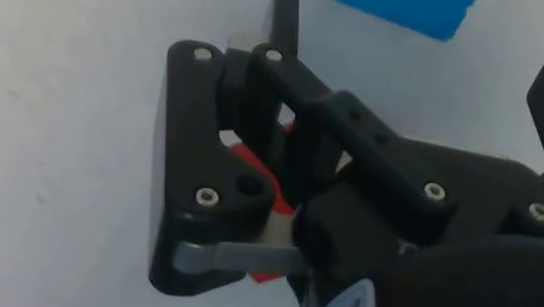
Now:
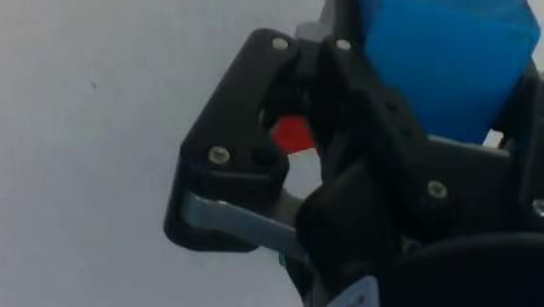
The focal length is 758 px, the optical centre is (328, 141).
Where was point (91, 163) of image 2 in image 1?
[68, 281]
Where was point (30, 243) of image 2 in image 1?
out of view
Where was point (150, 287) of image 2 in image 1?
out of view
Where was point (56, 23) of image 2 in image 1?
out of view
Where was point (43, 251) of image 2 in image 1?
out of view
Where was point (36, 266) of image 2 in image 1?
out of view
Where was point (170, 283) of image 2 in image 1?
out of view
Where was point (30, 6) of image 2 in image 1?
out of view
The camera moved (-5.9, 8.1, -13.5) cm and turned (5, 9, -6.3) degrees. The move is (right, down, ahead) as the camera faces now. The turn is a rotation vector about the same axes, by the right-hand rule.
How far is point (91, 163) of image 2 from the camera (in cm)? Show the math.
Match in image 1: (68, 281)
Lens distortion: small
Corrected for the turn = (68, 281) rotated by (-5, -9, 6.3) degrees = (-100, 324)
Shift in x = -100 - 91 = -191 px
Pixels from centre = -100 - 328 = -428 px
Depth = (focal length * move right - pixels from centre * move ahead) / shift = (758 * (-5.9) - (-428) * (-13.5)) / (-191) = (-4472.2 - 5778) / (-191) = -10250.2 / (-191) = 53.7 cm
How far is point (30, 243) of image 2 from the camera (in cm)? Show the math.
Match in image 1: out of view, so can't triangulate
Depth ≈ 57.7 cm
